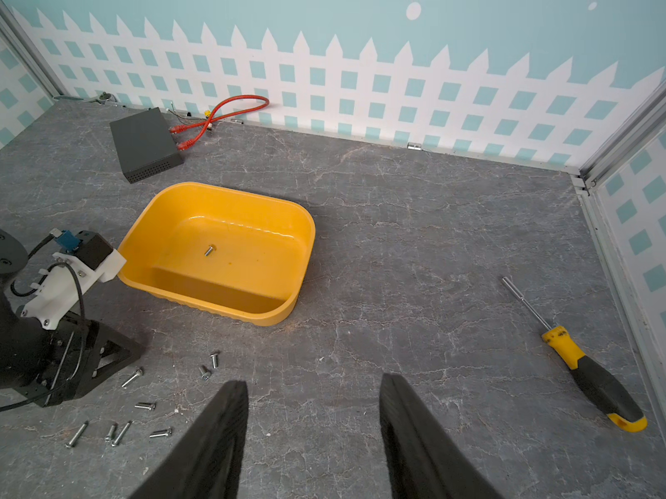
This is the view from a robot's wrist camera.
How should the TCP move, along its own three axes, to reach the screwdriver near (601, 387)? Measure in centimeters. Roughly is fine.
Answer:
32 to the right / 19 down / 15 forward
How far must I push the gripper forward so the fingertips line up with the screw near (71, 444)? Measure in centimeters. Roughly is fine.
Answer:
12
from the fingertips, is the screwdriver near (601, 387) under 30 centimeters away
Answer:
nope
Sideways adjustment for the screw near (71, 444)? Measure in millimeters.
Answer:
265 to the left
